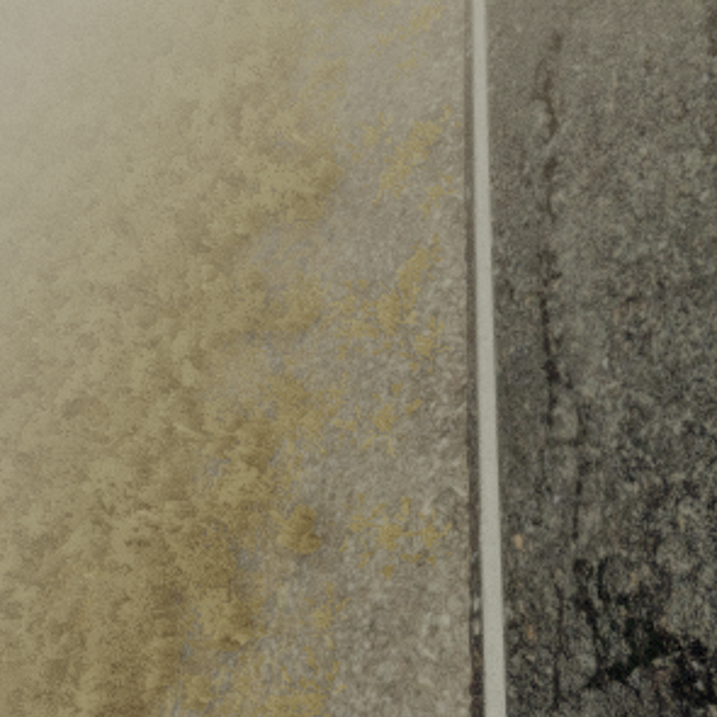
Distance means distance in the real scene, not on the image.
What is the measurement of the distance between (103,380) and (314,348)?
3.66 m

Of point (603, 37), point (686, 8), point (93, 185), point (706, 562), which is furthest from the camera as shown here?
point (93, 185)

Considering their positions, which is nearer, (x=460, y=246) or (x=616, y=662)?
(x=616, y=662)

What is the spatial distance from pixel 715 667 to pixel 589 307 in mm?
2616

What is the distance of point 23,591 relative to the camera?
899 cm

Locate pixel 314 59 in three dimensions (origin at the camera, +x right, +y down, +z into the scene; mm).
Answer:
(-587, -4186, 10399)

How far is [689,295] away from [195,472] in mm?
5504

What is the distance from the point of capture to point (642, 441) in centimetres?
541

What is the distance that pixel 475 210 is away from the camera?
7.31 m

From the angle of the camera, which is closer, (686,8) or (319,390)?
(686,8)

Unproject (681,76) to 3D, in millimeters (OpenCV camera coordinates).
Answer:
(2784, -2435, 6234)

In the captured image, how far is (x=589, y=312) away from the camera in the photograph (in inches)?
238

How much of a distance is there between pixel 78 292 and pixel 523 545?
316 inches

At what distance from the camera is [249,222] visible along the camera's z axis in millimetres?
9594

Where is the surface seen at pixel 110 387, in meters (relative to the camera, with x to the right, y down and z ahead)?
(-3.08, 0.28, 10.18)

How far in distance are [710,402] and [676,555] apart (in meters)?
1.03

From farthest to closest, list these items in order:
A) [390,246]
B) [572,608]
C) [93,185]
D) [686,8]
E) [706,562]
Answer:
[93,185] > [390,246] > [686,8] > [572,608] > [706,562]

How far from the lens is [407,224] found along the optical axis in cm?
803

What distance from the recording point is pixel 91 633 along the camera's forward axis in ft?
27.0

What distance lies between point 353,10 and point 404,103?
8.00 feet

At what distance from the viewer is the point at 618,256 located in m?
6.04

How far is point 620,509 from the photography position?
536 cm

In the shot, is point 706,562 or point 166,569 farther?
point 166,569
